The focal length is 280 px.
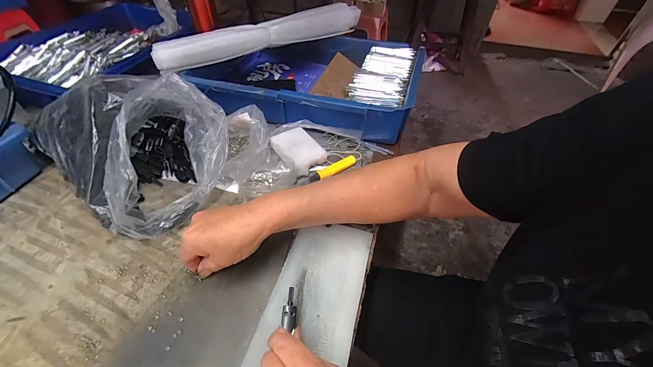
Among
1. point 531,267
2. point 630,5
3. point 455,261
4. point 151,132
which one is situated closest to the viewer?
point 531,267

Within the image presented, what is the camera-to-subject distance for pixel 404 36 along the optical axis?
1875 millimetres

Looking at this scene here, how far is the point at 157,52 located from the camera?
0.478m

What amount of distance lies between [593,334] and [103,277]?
0.450 metres

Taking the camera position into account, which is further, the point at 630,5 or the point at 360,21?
the point at 630,5

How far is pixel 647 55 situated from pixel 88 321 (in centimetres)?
118.7

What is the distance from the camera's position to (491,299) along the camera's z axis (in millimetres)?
252

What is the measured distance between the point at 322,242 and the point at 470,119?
5.043ft

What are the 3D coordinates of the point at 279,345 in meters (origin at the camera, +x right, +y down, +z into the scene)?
(-0.039, 0.133, 0.230)

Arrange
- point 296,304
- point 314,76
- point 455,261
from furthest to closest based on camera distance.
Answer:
1. point 455,261
2. point 314,76
3. point 296,304

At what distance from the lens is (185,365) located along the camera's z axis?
26.3 cm

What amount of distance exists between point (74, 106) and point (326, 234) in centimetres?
40.5

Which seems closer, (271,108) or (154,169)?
(154,169)

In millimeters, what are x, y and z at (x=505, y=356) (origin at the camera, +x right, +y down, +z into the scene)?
(142, 138, 222)

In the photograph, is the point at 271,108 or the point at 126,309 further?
the point at 271,108

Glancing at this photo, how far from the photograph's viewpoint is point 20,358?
0.265m

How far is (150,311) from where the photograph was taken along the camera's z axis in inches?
11.67

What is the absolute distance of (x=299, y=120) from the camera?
1.559 feet

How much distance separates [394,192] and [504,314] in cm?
14.2

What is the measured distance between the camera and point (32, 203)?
15.32 inches

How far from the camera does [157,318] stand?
0.291 metres

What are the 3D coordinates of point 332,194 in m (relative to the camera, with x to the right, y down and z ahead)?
(0.007, 0.011, 0.298)

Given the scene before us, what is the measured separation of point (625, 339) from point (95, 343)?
424mm
